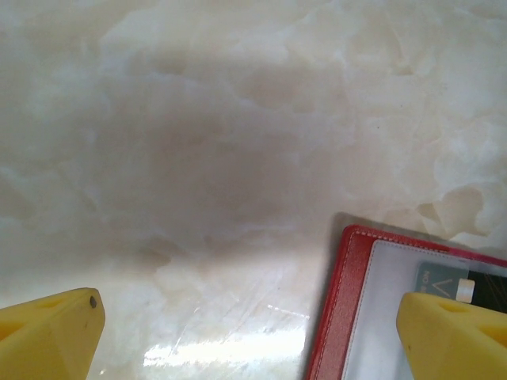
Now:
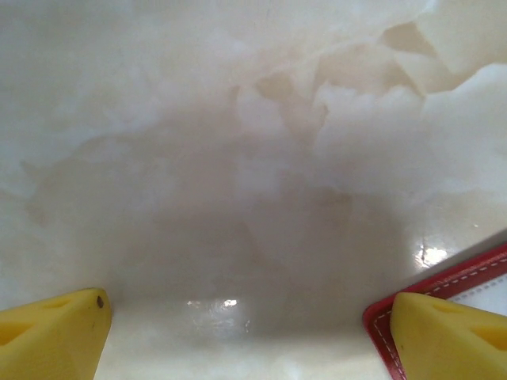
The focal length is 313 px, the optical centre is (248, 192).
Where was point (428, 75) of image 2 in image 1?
[435, 231]
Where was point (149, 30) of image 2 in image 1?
[305, 176]
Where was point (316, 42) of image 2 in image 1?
[387, 203]
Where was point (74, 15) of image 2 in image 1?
[267, 158]
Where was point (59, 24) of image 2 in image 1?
[256, 161]
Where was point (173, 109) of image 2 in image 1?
[307, 223]
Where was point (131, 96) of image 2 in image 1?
[285, 210]
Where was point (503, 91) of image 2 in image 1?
[467, 247]
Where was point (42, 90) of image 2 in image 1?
[233, 195]
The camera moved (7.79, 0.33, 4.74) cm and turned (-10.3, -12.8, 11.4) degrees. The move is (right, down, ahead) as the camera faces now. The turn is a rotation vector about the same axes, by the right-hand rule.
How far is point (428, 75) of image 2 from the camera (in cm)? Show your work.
Same point in image 1: (435, 231)
Lens distortion: small
Corrected for the turn = (435, 231) rotated by (10.3, 12.8, -11.4) degrees = (547, 124)
Shift in x = 547 − 428 = 119 px
Pixels from centre = 547 − 248 = 299 px
Depth = (focal length × move right − pixels from centre × move ahead) ÷ shift = (313 × 7.79 − 299 × 4.74) ÷ 119 = (2438.27 − 1417.26) ÷ 119 = 1021.01 ÷ 119 = 8.6 cm
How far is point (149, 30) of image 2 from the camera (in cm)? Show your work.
Same point in image 1: (305, 176)
Lens distortion: small
Corrected for the turn = (305, 176) rotated by (10.3, 12.8, -11.4) degrees = (374, 96)
Shift in x = 374 − 149 = 225 px
Pixels from centre = 374 − 248 = 126 px
Depth = (focal length × move right − pixels from centre × move ahead) ÷ shift = (313 × 7.79 − 126 × 4.74) ÷ 225 = (2438.27 − 597.24) ÷ 225 = 1841.03 ÷ 225 = 8.2 cm
